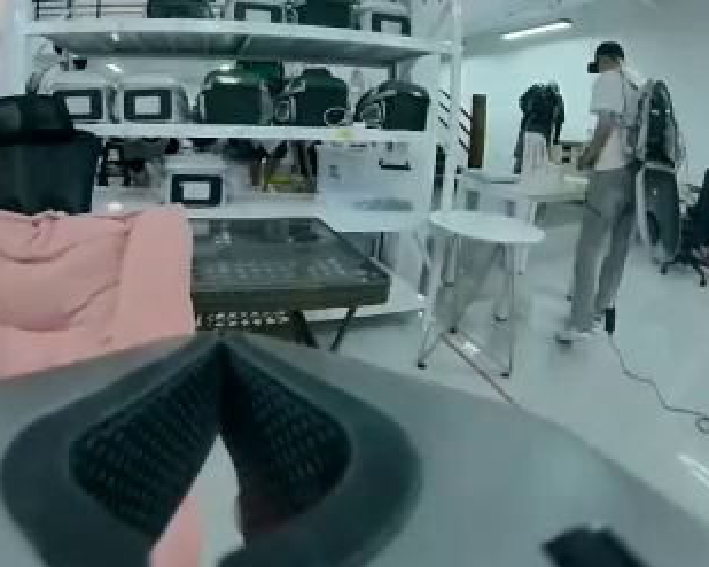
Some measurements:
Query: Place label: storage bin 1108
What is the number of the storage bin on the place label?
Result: 1108
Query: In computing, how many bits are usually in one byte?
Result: Eight
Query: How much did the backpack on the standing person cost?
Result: The photo can't tell that
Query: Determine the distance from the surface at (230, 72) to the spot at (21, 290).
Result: 127.3 centimeters or so.
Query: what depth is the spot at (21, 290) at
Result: I'd say 49.4 centimeters.
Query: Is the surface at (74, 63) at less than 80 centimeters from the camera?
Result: No.
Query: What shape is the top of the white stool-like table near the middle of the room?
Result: Round
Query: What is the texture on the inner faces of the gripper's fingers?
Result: Rows of small raised bumps
